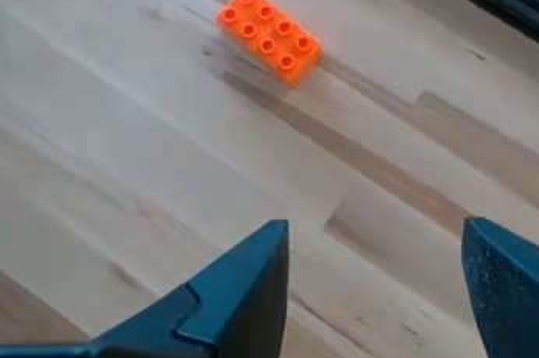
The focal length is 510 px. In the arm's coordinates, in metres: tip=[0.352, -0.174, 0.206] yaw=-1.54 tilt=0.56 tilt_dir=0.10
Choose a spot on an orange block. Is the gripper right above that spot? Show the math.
Orange block: at (256, 24)
Going straight down, the gripper lands at: (365, 247)
Gap right in the image ≈ -0.069 m
Gap up in the image ≈ 0.139 m
Image right, in the arm's axes = (cos(yaw), sin(yaw)) = (cos(-1.54), sin(-1.54)) = (0.031, -1.000)
Image up, in the arm's axes = (-sin(yaw), cos(yaw)) = (1.000, 0.031)
Move = gap right × image right + gap up × image up = -0.069 × (0.031, -1.000) + 0.139 × (1.000, 0.031) = (0.137, 0.073) m
New position = tip + move = (0.352, -0.174) + (0.137, 0.073) = (0.489, -0.101) m
Distance to move = √(0.137² + 0.073²) = 0.155 m
Lined up (within 0.02 m)? 0.155 ≥ 0.02, so no
